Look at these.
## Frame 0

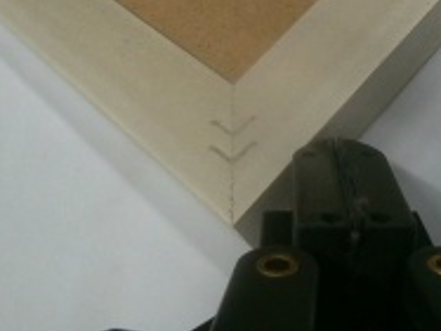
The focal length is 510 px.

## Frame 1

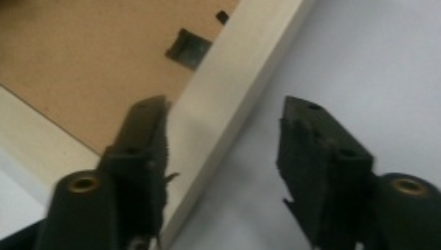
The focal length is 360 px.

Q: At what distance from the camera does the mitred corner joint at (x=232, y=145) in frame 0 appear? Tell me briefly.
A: It's 11.3cm away.
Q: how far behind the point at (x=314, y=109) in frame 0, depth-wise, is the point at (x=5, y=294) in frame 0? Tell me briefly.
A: That's about 3.0cm.
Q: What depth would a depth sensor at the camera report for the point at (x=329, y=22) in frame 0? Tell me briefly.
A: Depth: 12.8cm.
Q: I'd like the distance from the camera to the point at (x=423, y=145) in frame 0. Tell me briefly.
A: Around 10.7cm.
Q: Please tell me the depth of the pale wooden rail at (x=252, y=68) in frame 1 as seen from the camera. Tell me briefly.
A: Approximately 11.7cm.
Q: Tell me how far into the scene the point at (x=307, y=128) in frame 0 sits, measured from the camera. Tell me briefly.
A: It's about 10.8cm away.
